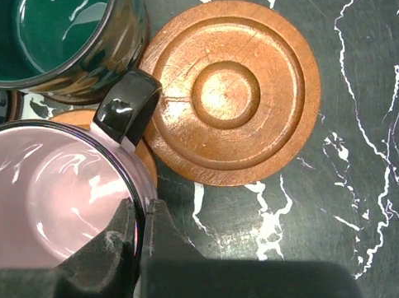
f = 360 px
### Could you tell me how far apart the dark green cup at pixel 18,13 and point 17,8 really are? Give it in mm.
about 3 mm

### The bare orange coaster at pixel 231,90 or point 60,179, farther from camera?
the bare orange coaster at pixel 231,90

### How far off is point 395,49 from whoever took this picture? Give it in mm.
about 228 mm

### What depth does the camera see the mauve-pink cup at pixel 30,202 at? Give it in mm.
about 164 mm

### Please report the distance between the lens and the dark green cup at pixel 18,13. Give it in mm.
about 202 mm

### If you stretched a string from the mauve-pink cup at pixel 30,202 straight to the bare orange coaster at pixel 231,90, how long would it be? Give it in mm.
about 130 mm

